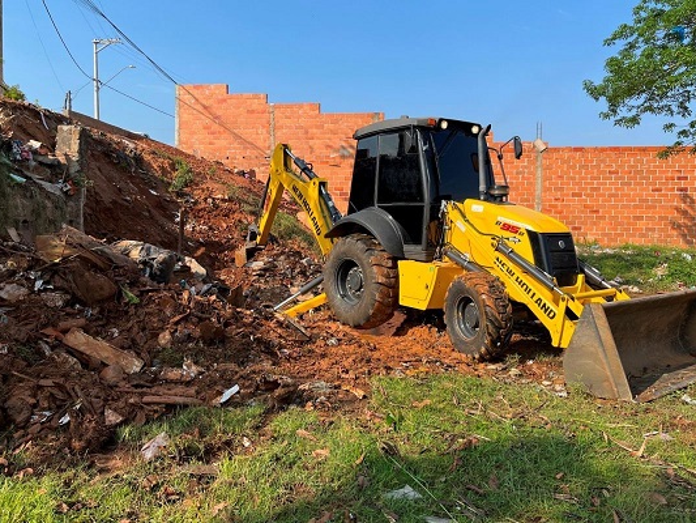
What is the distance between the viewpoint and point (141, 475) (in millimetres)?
3237

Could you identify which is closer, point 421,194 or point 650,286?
point 421,194

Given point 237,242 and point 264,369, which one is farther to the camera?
point 237,242

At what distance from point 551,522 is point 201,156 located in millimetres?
16299

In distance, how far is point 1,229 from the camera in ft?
22.0

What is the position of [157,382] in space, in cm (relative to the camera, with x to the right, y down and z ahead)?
(-143, 91, 441)

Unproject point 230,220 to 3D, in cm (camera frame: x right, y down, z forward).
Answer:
(-251, -88, 1260)

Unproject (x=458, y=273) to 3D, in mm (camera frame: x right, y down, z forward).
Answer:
(1138, 127, 6093)

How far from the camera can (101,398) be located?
3985 millimetres

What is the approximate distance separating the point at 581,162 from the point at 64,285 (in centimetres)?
1276

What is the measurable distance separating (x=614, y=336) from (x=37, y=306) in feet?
15.9

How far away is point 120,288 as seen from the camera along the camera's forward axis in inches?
220

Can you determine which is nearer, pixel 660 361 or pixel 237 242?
pixel 660 361

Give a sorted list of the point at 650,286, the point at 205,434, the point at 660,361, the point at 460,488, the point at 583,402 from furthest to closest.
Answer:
the point at 650,286
the point at 660,361
the point at 583,402
the point at 205,434
the point at 460,488

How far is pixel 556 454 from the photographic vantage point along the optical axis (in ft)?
11.7

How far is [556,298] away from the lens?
5125mm

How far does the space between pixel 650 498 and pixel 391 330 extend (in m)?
3.99

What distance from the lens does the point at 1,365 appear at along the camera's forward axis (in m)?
4.10

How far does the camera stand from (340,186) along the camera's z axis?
50.0 ft

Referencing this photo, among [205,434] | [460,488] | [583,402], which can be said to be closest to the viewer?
[460,488]

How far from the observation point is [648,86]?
35.1 feet

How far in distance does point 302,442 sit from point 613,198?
12983 mm

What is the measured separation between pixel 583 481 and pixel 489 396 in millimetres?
1439
